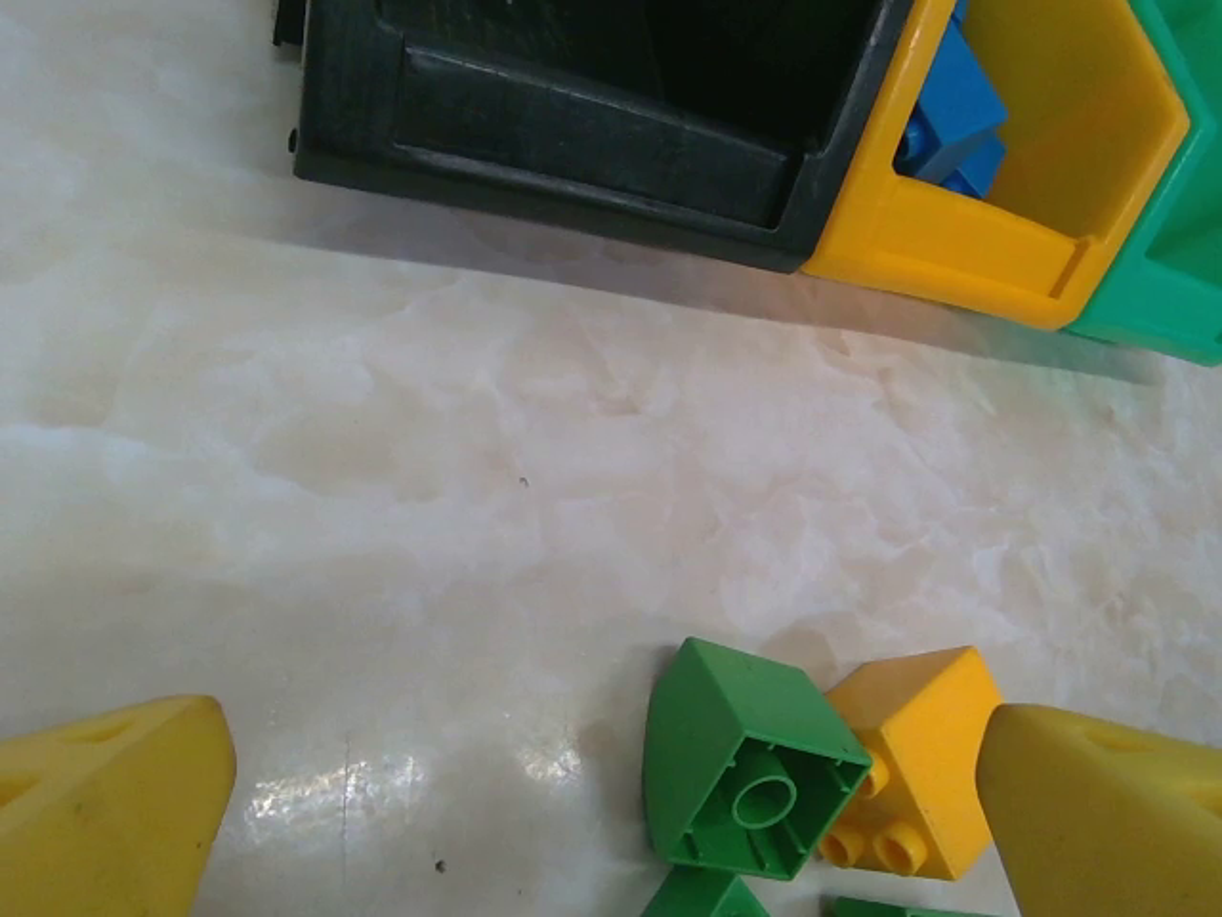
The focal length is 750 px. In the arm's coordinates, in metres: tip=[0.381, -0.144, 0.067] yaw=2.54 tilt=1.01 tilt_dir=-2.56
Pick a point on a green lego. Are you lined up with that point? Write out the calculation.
Green lego: pixel (753, 763)
Going straight down, the gripper lands at: (455, 762)
Error right in the image ≈ 0.050 m
Error up in the image ≈ 0.000 m
Image right, in the arm's axes = (cos(yaw), sin(yaw)) = (cos(2.54), sin(2.54)) = (-0.824, 0.566)
Image up, in the arm's axes = (-sin(yaw), cos(yaw)) = (-0.566, -0.824)
Move = error right × image right + error up × image up = 0.050 × (-0.824, 0.566) + 0.000 × (-0.566, -0.824) = (-0.041, 0.028) m
Goal = tip + move = (0.381, -0.144) + (-0.041, 0.028) = (0.340, -0.116) m
Length of the move = √((-0.041)² + 0.028²) = 0.050 m
Lined up (within 0.02 m)? 0.050 ≥ 0.02, so no
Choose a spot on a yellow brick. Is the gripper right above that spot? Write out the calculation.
Yellow brick: pixel (919, 711)
Going straight down, the gripper lands at: (455, 762)
Error right in the image ≈ 0.085 m
Error up in the image ≈ 0.011 m
Image right, in the arm's axes = (cos(yaw), sin(yaw)) = (cos(2.54), sin(2.54)) = (-0.824, 0.566)
Image up, in the arm's axes = (-sin(yaw), cos(yaw)) = (-0.566, -0.824)
Move = error right × image right + error up × image up = 0.085 × (-0.824, 0.566) + 0.011 × (-0.566, -0.824) = (-0.076, 0.039) m
Goal = tip + move = (0.381, -0.144) + (-0.076, 0.039) = (0.305, -0.105) m
Length of the move = √((-0.076)² + 0.039²) = 0.085 m
Lined up (within 0.02 m)? 0.085 ≥ 0.02, so no
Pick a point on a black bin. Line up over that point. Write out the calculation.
Black bin: pixel (690, 125)
Going straight down, the gripper lands at: (455, 762)
Error right in the image ≈ 0.021 m
Error up in the image ≈ 0.123 m
Image right, in the arm's axes = (cos(yaw), sin(yaw)) = (cos(2.54), sin(2.54)) = (-0.824, 0.566)
Image up, in the arm's axes = (-sin(yaw), cos(yaw)) = (-0.566, -0.824)
Move = error right × image right + error up × image up = 0.021 × (-0.824, 0.566) + 0.123 × (-0.566, -0.824) = (-0.087, -0.089) m
Goal = tip + move = (0.381, -0.144) + (-0.087, -0.089) = (0.294, -0.233) m
Length of the move = √((-0.087)² + (-0.089)²) = 0.124 m
Lined up to begin with (within 0.02 m)? 0.124 ≥ 0.02, so no
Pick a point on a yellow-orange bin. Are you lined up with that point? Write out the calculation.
Yellow-orange bin: pixel (1096, 125)
Going straight down, the gripper lands at: (455, 762)
Error right in the image ≈ 0.167 m
Error up in the image ≈ 0.188 m
Image right, in the arm's axes = (cos(yaw), sin(yaw)) = (cos(2.54), sin(2.54)) = (-0.824, 0.566)
Image up, in the arm's axes = (-sin(yaw), cos(yaw)) = (-0.566, -0.824)
Move = error right × image right + error up × image up = 0.167 × (-0.824, 0.566) + 0.188 × (-0.566, -0.824) = (-0.244, -0.060) m
Goal = tip + move = (0.381, -0.144) + (-0.244, -0.060) = (0.137, -0.204) m
Length of the move = √((-0.244)² + (-0.060)²) = 0.251 m
Lined up (within 0.02 m)? 0.251 ≥ 0.02, so no
